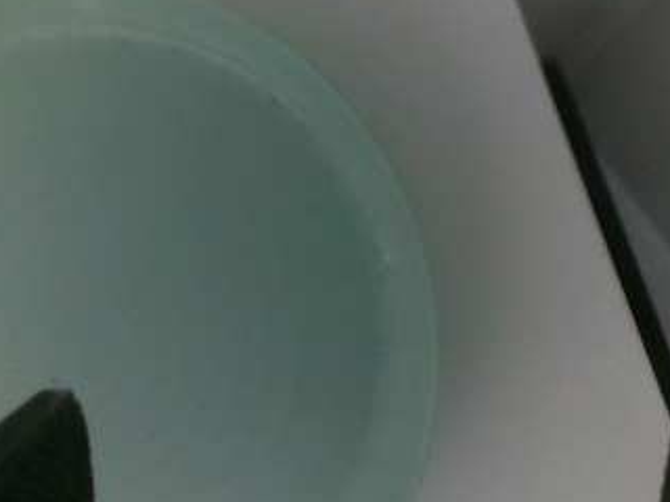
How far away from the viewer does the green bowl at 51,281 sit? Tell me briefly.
Depth: 250mm.
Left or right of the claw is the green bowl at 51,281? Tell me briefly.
Confirmed: left.
